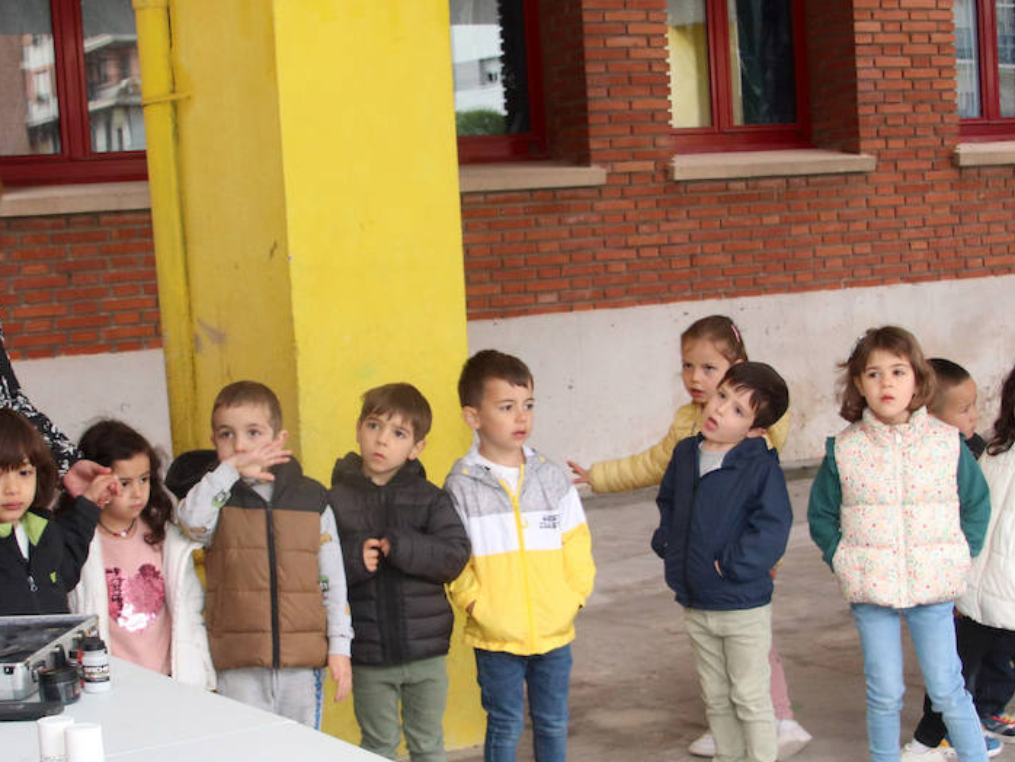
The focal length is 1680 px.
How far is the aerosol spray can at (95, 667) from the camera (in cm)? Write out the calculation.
Endpoints: (95, 635), (96, 692)
Real size ~ 11.3 cm
Size in the image = sqrt((96 - 95)**2 + (692 - 635)**2) = 57 px
Distance from the camera = focal length * real size / size in the image = 1680 * 11.3 / 57 = 333.1 cm
